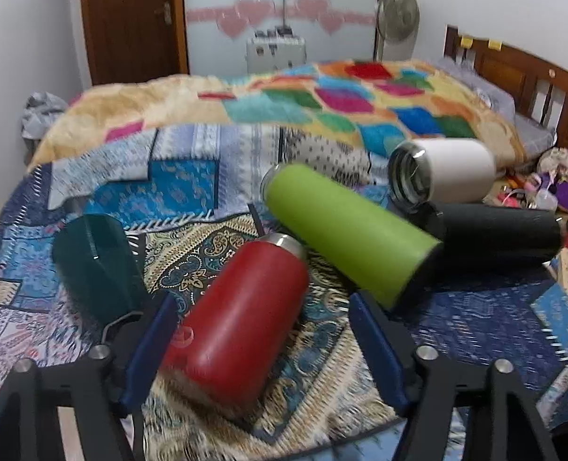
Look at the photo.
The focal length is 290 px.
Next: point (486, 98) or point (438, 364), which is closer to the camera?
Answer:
point (438, 364)
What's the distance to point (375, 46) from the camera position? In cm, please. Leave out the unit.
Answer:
180.3
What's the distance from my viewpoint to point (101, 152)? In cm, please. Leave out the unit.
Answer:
45.9
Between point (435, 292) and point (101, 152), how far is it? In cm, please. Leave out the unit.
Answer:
57.2
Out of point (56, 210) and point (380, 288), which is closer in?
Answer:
point (380, 288)
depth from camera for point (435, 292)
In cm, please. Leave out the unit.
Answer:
22.8
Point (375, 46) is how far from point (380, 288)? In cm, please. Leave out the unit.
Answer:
225.1
